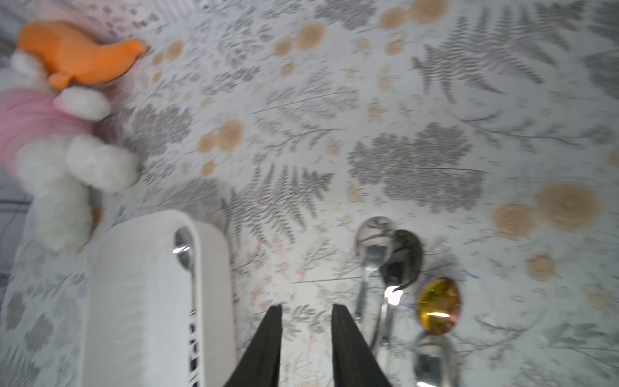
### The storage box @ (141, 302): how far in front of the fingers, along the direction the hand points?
13.5 cm

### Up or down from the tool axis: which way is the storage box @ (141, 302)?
Down

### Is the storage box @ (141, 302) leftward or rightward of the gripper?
Left

